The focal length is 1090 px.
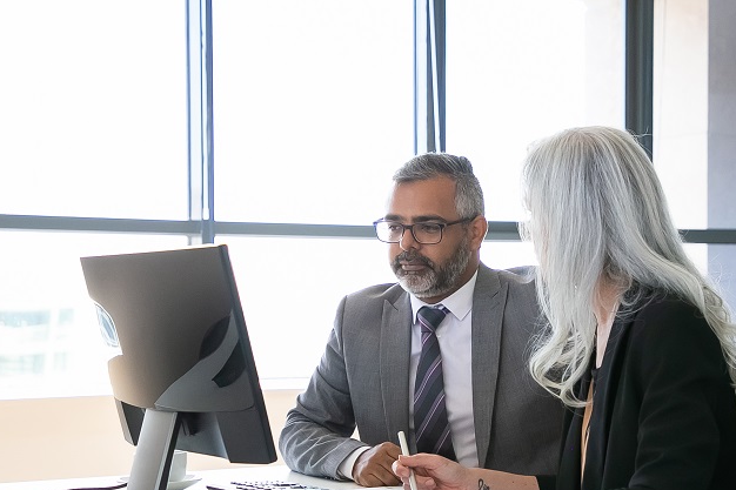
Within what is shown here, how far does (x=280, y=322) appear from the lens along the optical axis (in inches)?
166

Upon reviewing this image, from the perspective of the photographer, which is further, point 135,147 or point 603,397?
point 135,147

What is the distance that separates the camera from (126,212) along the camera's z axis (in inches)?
159

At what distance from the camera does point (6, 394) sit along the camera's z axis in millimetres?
3682

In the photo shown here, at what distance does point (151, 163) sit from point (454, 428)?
200 centimetres

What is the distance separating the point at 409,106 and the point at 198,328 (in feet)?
9.16

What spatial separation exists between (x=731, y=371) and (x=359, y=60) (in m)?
2.83

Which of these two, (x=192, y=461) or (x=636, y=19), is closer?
(x=192, y=461)

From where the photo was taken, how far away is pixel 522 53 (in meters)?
4.53

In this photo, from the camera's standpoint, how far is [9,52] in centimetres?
392

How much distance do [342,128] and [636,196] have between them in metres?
2.57

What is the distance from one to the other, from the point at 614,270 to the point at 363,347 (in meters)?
0.84

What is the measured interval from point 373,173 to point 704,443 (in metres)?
2.83

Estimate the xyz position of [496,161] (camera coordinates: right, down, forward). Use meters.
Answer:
(0.53, -0.34, 4.49)

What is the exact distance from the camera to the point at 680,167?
4545mm

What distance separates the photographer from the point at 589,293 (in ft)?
6.25

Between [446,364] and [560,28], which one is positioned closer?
[446,364]

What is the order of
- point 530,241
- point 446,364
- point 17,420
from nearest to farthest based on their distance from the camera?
point 530,241
point 446,364
point 17,420

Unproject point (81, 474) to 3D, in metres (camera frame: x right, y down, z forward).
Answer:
(-0.95, 0.76, 3.63)

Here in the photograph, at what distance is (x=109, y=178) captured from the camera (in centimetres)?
402

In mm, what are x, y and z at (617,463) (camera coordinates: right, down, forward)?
(409, 358, 1750)

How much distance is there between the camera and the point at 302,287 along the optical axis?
4.25 m

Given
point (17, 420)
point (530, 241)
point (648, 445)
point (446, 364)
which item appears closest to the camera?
point (648, 445)
